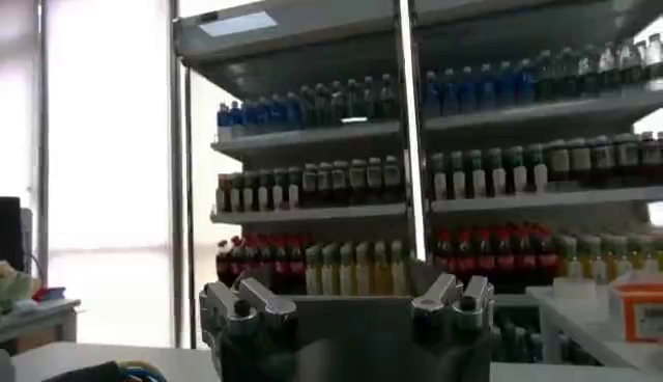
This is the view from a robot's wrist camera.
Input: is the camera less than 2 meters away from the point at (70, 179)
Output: Nope.
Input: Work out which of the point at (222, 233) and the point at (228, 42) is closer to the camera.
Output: The point at (228, 42).
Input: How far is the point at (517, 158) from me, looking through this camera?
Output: Roughly 1.31 meters.
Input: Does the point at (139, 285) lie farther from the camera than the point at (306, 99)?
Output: Yep.
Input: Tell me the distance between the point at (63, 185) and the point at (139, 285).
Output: Roughly 1.03 meters.
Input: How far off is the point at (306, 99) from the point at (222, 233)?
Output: Roughly 1.12 meters.
